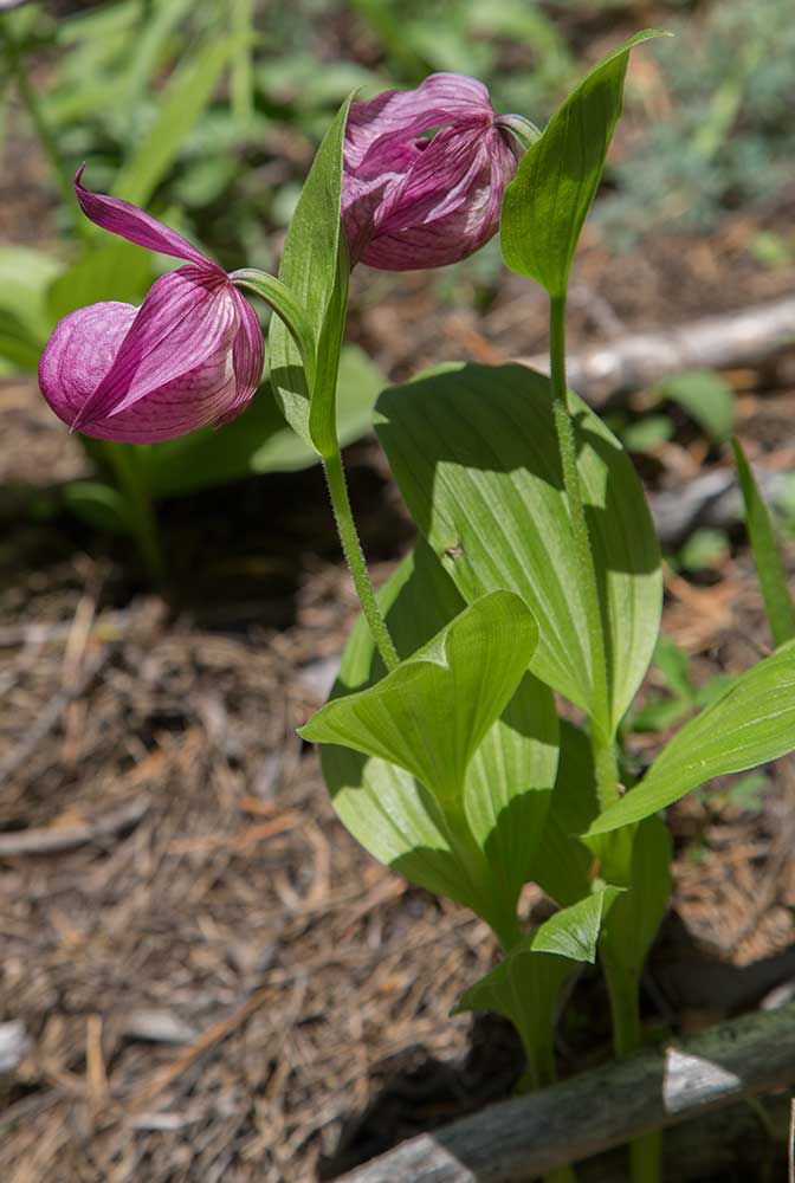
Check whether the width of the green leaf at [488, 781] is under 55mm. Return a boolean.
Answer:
false
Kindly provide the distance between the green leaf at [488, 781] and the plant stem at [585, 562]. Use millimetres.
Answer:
~85mm
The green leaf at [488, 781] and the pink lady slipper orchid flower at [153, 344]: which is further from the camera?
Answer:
the green leaf
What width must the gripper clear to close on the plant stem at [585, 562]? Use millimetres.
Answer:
~4mm
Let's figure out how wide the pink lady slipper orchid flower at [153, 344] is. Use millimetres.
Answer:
~53mm
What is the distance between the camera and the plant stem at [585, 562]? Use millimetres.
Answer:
~486mm
